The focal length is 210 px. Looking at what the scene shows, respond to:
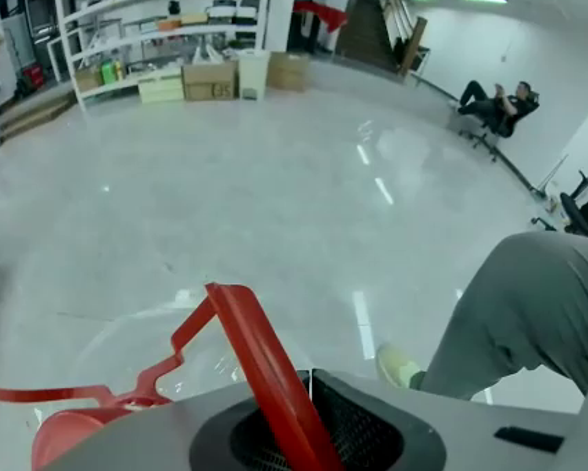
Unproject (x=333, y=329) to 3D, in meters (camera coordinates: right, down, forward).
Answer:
(0.120, 0.284, 0.584)

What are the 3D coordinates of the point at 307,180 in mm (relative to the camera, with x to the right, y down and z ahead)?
(62, -266, 999)

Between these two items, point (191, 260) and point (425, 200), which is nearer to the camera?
point (191, 260)

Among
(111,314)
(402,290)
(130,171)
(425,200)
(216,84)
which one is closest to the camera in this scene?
(111,314)

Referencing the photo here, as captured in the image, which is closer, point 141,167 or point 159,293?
point 159,293

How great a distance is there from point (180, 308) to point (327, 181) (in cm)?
83.8

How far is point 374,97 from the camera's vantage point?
2.242 meters

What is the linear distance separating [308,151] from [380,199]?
48.7 cm

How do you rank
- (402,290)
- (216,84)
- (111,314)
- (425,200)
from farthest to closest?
(216,84) > (425,200) > (402,290) > (111,314)

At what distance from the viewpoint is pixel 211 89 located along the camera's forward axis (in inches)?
57.79

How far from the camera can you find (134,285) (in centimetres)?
57.4

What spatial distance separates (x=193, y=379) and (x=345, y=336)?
458 mm

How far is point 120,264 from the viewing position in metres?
0.608

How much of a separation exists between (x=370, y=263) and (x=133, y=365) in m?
0.854

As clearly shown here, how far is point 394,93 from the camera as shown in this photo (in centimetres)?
220.1

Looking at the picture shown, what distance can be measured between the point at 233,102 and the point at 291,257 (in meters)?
1.471

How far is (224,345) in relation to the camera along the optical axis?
0.527 metres

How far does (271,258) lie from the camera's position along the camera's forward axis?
709mm

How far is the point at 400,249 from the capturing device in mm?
825

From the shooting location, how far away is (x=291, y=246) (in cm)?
75.1

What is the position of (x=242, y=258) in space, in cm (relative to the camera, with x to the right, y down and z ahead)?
(-17.6, 7.8, 69.3)

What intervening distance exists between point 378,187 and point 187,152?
1.032 metres
